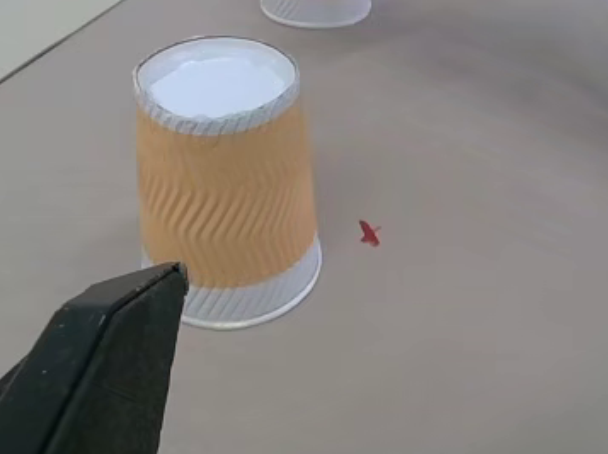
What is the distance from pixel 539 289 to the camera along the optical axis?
0.259 meters

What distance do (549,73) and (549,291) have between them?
0.169 meters

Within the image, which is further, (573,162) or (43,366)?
(573,162)

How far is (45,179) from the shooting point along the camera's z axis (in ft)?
1.024

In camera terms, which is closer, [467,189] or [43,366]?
[43,366]

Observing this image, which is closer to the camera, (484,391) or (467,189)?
(484,391)

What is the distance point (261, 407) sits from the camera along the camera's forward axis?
22.5cm

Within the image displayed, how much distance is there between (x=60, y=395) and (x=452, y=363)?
188 millimetres

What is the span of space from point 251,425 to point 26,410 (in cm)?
16.2

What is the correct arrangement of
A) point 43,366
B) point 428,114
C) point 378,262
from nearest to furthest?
point 43,366 → point 378,262 → point 428,114

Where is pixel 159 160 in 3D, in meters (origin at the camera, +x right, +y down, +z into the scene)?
(-0.043, -0.020, 0.208)

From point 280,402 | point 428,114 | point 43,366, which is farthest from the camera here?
point 428,114

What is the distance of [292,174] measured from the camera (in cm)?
22.6

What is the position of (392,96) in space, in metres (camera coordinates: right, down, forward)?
(0.048, -0.070, 0.358)

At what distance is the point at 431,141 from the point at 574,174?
70 millimetres

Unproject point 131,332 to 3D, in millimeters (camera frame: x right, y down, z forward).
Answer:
(-20, 13, 81)

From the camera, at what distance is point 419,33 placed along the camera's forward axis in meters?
0.410

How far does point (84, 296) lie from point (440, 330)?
0.182 m

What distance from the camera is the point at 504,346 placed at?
0.240m

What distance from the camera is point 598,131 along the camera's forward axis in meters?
0.336

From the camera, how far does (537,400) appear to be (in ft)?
0.731

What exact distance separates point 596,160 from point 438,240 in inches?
4.02

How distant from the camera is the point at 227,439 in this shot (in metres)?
0.216
